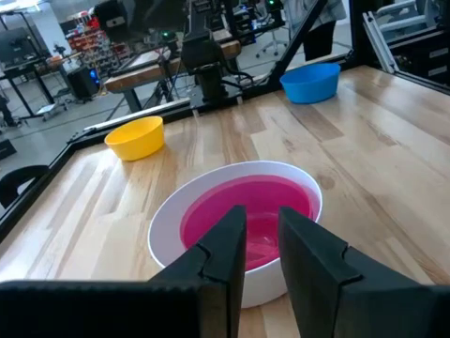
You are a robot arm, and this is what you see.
- Along the tool's pointing axis, how far past the tip is the white bowl at (265, 287)?
- Roughly 86 millimetres
- My camera shows the white bowl at (265, 287); should I move up or down in this frame to point straight at it?
- Down
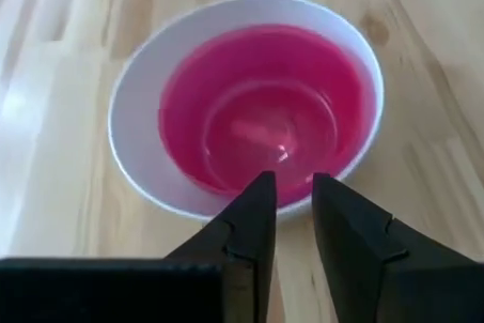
- Along the tool's pointing axis, how far past the tip is the white bowl at (156, 178)?
- Roughly 70 millimetres
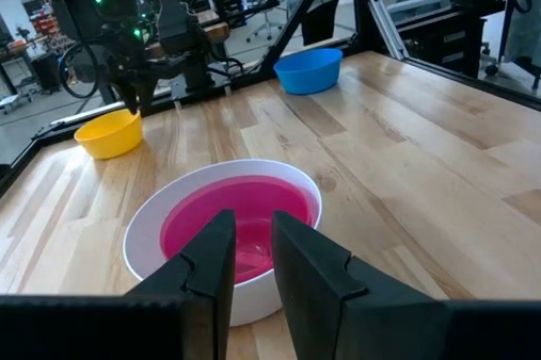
- Along the tool's pointing axis, how far past the tip is the white bowl at (257, 303)?
- Roughly 86 millimetres
